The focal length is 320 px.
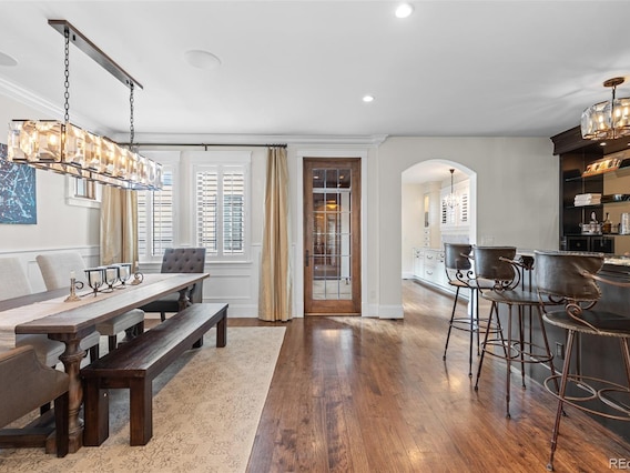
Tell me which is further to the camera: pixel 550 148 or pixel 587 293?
pixel 550 148

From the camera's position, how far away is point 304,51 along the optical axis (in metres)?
2.56

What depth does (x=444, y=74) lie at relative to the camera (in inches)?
114

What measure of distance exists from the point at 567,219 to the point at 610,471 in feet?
13.1

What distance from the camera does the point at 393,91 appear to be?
3265mm

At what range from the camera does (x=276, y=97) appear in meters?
3.43

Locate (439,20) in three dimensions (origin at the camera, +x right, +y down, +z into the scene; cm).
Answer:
(84, -144, 215)

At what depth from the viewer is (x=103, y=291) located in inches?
107

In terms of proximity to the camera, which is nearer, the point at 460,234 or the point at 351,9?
the point at 351,9

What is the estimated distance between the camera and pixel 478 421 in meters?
2.16

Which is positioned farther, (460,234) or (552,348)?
(460,234)

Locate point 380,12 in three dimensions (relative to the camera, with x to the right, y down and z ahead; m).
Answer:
(0.43, -1.45, 2.09)

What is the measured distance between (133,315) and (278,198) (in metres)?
2.40

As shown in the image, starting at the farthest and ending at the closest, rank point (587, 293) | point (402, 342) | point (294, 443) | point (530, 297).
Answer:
point (402, 342)
point (530, 297)
point (294, 443)
point (587, 293)

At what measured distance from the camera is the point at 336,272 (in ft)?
16.4

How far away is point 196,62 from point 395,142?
3.03 metres

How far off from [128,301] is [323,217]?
3111 mm

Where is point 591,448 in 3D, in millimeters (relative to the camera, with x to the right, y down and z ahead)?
(1639, 1250, 1863)

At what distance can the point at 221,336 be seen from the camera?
141 inches

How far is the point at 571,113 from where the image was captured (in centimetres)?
378

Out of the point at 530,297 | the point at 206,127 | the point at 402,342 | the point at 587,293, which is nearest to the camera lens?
the point at 587,293

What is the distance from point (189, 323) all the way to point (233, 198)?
2401 millimetres

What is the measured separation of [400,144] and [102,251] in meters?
4.48
